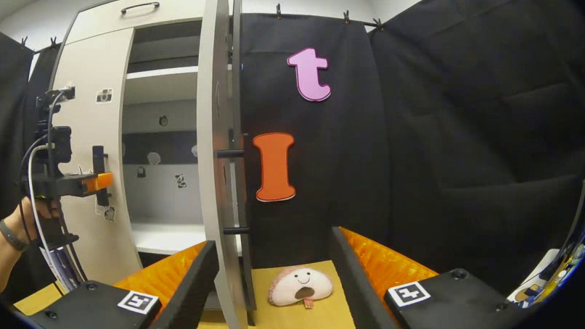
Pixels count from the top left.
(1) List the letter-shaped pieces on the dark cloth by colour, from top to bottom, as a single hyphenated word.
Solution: Pink-orange
(2) How far into the scene is pixel (324, 188), counting from the camera?
Solution: 15.9 inches.
(3) Distance from camera: which is greater, the point at pixel (152, 93) or the small plush toy at pixel (301, 285)?
Solution: The small plush toy.
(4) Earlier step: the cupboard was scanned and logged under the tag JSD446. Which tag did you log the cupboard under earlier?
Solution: The cupboard was logged under the tag JSD446.
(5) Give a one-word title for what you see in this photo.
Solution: Cabinet
(6) i need the depth for pixel (408, 172)
Solution: 15.7 inches.
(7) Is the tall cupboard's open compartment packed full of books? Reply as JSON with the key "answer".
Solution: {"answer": "no"}
